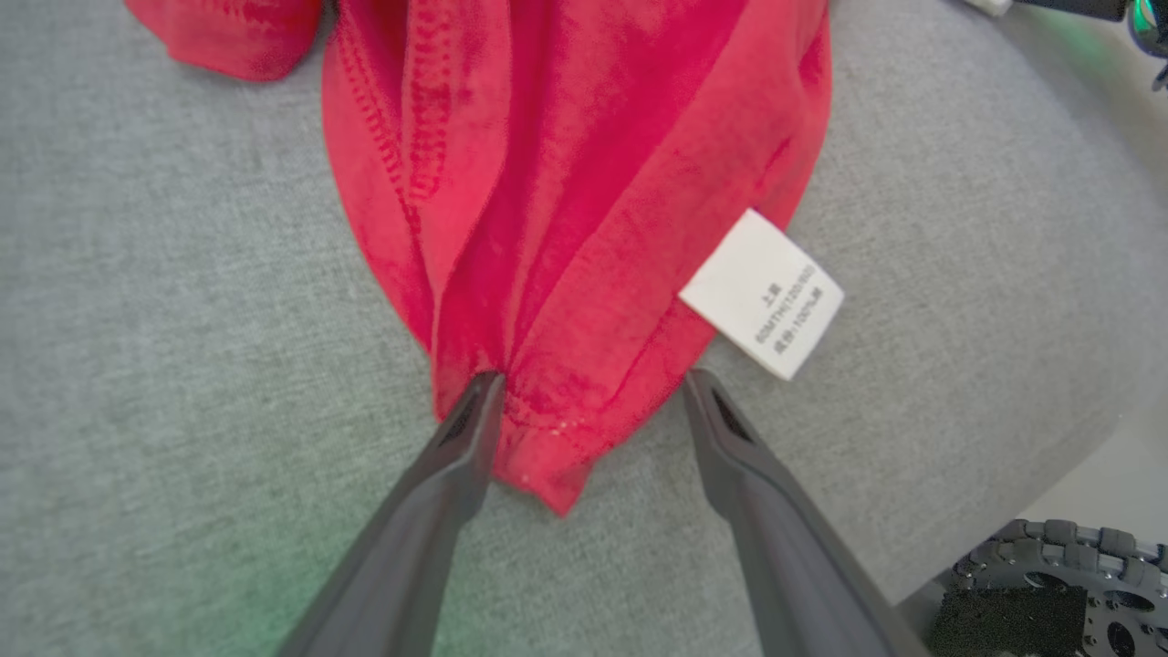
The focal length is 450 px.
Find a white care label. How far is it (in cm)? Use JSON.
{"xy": [762, 295], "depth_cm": 11.2}
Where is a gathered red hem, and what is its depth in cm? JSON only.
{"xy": [567, 183], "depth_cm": 10.9}
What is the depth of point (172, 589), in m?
0.071
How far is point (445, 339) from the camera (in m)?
0.092
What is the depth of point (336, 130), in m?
0.099
